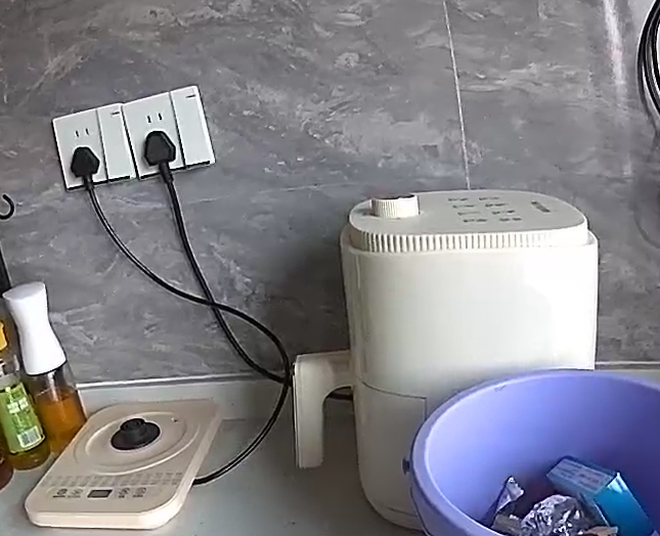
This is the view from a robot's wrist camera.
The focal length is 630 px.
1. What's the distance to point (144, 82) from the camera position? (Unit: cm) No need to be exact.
approx. 64 cm
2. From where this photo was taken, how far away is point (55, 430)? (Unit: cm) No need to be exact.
approx. 68 cm
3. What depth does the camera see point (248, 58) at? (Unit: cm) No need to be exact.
approx. 63 cm
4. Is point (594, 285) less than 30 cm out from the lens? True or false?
false
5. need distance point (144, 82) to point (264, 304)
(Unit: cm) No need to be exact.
approx. 28 cm
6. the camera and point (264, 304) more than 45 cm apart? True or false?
true
